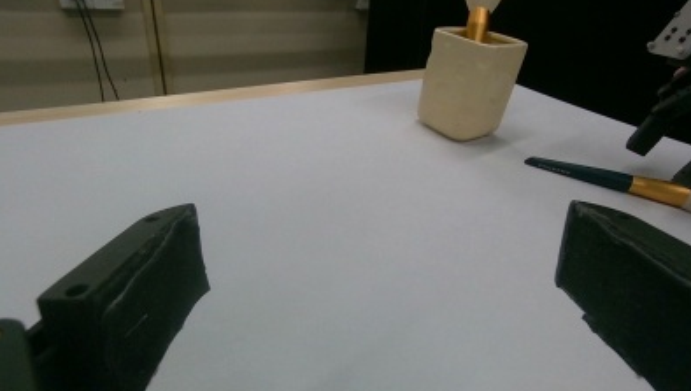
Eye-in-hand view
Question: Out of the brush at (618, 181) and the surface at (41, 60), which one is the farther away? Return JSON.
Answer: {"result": "surface at (41, 60)"}

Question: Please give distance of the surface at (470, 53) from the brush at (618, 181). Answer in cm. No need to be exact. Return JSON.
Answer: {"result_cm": 19}

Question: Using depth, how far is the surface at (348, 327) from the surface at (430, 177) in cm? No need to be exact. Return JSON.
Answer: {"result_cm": 19}

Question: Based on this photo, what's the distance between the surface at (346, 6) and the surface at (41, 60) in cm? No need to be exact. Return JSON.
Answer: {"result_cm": 120}

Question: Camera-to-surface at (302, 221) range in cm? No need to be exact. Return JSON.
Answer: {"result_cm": 28}

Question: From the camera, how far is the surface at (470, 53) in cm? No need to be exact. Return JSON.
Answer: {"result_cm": 38}

